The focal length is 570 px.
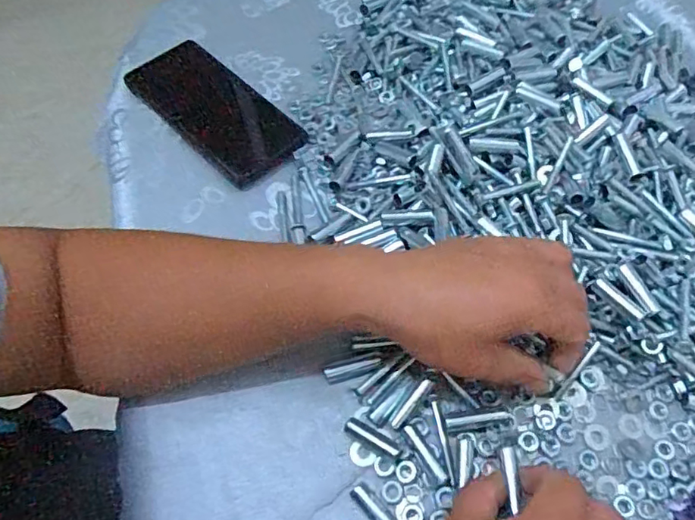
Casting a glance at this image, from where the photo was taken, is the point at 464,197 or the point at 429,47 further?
the point at 429,47

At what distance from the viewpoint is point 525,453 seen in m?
0.36

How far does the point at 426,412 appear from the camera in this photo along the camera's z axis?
0.37 m

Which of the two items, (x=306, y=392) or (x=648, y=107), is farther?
(x=648, y=107)

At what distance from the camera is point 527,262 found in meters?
0.33

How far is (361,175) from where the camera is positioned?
0.46 m

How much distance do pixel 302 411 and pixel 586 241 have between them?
238mm

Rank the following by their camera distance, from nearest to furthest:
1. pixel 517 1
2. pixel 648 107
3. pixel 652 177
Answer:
pixel 652 177
pixel 648 107
pixel 517 1

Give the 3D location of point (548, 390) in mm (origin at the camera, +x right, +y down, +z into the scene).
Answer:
(135, 88, 377)

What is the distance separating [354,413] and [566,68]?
0.35 metres

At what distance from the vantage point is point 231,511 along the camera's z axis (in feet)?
1.14

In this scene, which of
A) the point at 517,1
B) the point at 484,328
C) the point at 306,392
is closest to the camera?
the point at 484,328

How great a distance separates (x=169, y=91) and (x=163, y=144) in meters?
0.06

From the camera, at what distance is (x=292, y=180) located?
46.1 centimetres

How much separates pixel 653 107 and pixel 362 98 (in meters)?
0.26

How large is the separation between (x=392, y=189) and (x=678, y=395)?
0.822 feet

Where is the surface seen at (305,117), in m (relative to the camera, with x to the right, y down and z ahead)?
(-0.036, -0.124, 0.494)

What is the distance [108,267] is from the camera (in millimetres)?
332

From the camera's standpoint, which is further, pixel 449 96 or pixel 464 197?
pixel 449 96

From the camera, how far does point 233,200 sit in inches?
17.87

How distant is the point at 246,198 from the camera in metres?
0.45

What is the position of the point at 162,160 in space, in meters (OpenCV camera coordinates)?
(-0.150, -0.081, 0.471)

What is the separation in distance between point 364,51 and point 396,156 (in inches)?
5.21
